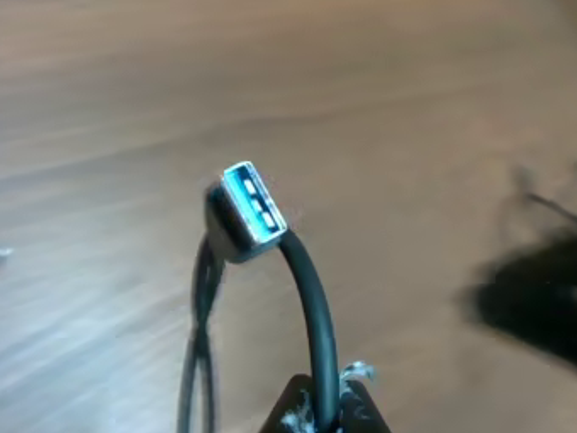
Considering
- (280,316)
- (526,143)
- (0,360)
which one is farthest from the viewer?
(526,143)

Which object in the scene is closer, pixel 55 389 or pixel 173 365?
pixel 55 389

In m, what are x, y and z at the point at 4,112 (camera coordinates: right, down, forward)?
(-0.199, -0.073, 0.402)

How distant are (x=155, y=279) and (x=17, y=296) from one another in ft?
0.280

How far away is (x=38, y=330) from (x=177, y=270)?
97mm

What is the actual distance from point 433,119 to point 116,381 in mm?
415

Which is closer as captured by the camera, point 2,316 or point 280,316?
point 2,316

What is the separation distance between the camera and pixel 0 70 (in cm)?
41.4

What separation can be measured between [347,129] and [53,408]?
0.340m

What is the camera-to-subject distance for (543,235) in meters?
0.594

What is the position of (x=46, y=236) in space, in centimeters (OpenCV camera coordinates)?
(-16.0, 1.4, 38.2)

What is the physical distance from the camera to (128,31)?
18.61 inches

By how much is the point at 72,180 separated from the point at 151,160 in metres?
0.060

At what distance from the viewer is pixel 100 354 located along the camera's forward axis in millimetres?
366

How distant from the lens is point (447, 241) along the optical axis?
53.3cm

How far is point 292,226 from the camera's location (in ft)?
1.525

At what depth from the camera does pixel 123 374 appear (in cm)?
36.6

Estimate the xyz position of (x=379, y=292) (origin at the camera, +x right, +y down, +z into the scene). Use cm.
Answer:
(7.9, 6.6, 47.5)

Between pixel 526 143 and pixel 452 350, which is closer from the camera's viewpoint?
pixel 452 350

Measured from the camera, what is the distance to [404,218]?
521mm

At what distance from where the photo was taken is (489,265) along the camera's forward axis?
54.0 cm

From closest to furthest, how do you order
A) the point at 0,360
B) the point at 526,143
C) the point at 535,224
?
the point at 0,360 < the point at 535,224 < the point at 526,143
